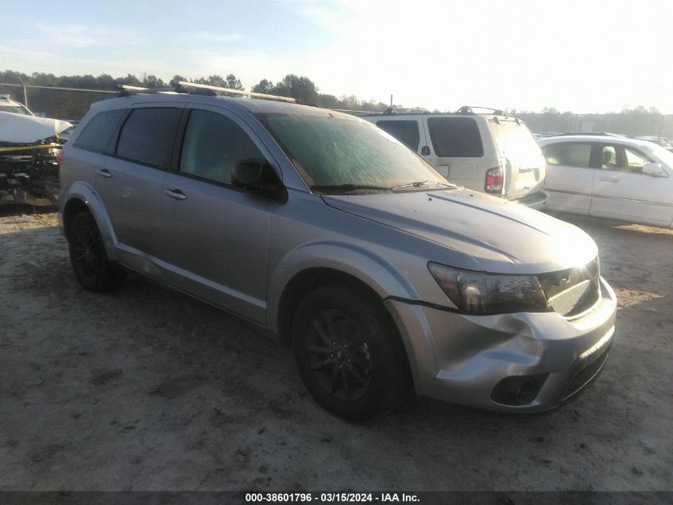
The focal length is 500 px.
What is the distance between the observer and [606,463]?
2.61 m

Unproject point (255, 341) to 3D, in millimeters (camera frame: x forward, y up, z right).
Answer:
(3900, -690, -631)

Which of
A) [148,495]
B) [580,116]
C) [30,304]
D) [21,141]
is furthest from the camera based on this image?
[580,116]

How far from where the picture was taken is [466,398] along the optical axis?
7.85 ft

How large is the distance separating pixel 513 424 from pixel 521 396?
26.0 inches

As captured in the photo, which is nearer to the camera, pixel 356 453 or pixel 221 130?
pixel 356 453

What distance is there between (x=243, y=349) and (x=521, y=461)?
6.75 ft

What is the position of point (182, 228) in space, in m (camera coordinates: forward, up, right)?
(3.50, 0.17, -1.08)

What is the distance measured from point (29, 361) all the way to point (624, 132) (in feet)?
120

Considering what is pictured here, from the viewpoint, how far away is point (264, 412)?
9.62ft

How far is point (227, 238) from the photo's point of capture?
3214mm

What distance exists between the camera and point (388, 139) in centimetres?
406

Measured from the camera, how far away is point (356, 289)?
8.69 feet

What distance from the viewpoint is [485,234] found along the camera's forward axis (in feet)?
8.70

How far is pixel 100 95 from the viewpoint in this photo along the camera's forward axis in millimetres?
14853

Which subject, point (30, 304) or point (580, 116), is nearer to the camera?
point (30, 304)

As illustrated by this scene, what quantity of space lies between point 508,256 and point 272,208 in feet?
4.51

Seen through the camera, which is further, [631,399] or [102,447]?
[631,399]

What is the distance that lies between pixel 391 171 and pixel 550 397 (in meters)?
1.85

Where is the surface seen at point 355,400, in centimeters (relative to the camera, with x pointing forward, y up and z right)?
(272, -81, 10)

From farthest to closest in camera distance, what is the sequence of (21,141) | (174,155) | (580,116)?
(580,116) → (21,141) → (174,155)

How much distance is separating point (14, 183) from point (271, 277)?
22.2ft

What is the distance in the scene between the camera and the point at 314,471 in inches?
96.5
